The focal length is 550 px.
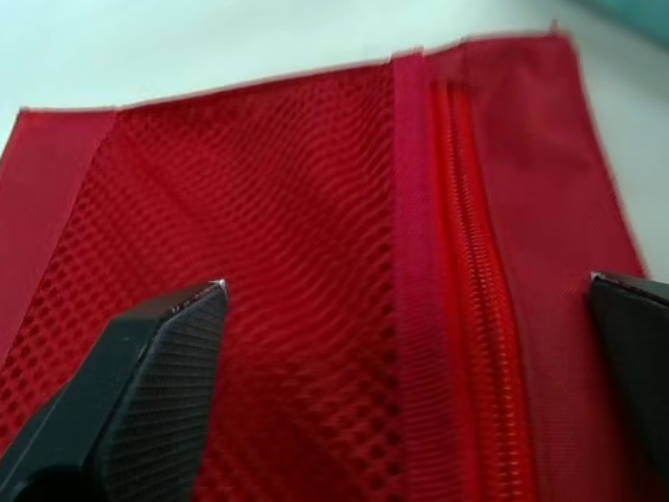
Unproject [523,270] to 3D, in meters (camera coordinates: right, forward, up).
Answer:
(0.035, 0.100, -0.004)

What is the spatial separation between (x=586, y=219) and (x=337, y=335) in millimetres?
54

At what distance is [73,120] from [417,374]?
14.5 cm

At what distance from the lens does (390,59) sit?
0.485 ft

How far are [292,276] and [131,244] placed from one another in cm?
4.6

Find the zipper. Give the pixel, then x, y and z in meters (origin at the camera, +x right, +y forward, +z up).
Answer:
(469,327), at (0.023, 0.094, -0.013)

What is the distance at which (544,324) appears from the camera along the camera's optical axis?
94mm

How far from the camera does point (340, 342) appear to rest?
0.330 feet

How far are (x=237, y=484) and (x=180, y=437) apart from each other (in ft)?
0.072

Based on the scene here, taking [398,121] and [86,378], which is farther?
[398,121]

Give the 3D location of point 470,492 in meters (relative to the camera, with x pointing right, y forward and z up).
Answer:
(0.020, 0.081, -0.036)

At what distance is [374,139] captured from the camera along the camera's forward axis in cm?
12.5

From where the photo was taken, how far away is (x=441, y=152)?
0.117 metres

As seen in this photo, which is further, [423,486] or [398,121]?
[398,121]

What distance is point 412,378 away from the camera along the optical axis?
0.093m

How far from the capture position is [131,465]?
0.207 feet

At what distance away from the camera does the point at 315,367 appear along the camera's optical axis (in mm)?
99

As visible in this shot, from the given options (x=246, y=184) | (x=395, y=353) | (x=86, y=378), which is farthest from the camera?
(x=246, y=184)
